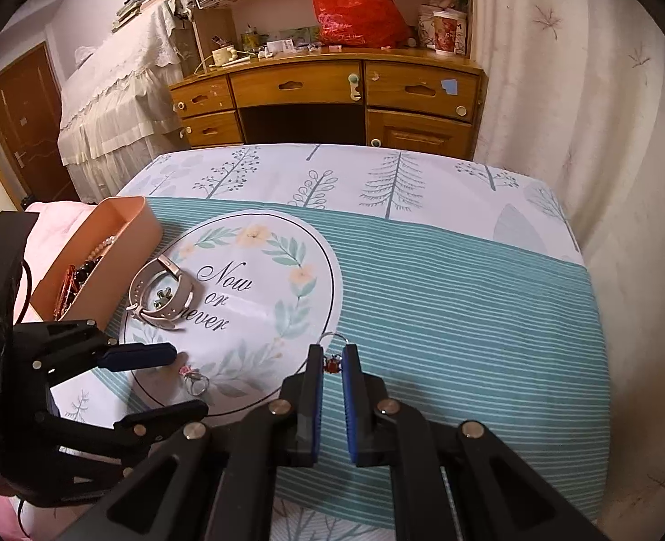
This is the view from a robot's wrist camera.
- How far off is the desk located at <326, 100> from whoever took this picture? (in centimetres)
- 77.0 centimetres
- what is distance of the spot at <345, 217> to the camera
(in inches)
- 9.8 inches
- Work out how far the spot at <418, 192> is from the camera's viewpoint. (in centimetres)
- 26.6 centimetres
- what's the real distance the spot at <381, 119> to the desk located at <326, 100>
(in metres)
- 0.187 metres
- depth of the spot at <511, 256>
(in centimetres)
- 20.5 centimetres
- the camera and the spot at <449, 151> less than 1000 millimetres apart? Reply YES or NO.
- YES
